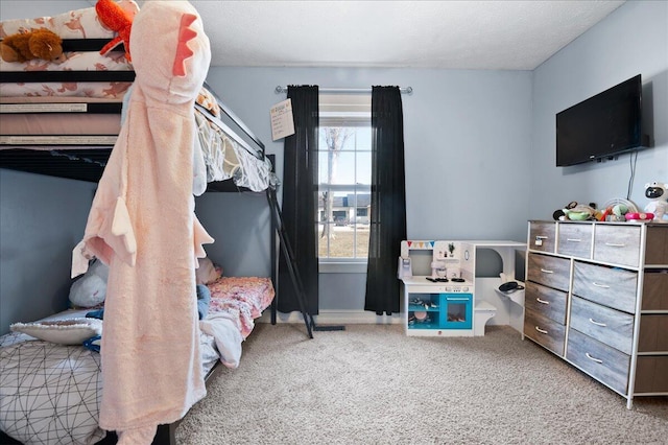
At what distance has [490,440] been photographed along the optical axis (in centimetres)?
133

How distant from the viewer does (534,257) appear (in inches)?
89.0

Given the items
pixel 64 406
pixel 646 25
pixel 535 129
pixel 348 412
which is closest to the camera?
pixel 64 406

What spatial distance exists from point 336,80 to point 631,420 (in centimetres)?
320

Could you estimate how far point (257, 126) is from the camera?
274cm

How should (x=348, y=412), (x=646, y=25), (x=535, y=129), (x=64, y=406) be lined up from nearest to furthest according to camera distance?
1. (x=64, y=406)
2. (x=348, y=412)
3. (x=646, y=25)
4. (x=535, y=129)

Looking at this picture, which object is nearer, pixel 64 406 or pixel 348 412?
pixel 64 406

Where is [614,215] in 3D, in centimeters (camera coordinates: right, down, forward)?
(186, -5, 182)

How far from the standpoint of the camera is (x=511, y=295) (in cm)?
245

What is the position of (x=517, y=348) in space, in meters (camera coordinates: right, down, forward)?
(1.51, 1.04, 2.25)

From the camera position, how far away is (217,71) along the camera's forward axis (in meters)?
2.74

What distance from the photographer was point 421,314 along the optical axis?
255 centimetres

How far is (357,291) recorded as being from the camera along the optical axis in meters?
2.79

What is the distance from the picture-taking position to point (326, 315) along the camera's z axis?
279 centimetres

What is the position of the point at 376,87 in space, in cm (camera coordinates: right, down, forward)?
(41, -133, 268)

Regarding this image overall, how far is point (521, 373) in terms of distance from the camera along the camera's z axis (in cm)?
190

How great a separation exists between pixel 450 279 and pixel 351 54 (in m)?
2.30

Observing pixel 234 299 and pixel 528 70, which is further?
pixel 528 70

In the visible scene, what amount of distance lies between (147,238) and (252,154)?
143 centimetres

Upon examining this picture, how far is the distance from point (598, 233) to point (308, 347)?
2187 mm

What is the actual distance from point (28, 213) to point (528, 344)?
3690mm

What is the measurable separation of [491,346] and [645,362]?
2.98ft
